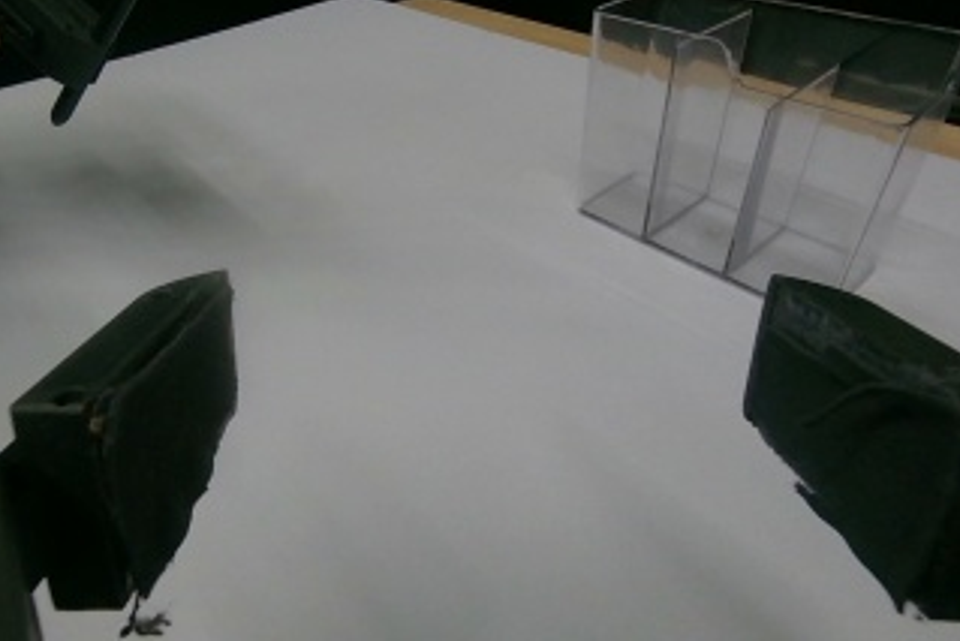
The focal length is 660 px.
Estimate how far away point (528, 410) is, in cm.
23.8
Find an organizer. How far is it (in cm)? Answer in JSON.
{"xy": [771, 103], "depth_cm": 24.3}
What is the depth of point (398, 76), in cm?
50.6
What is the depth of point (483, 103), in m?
0.457
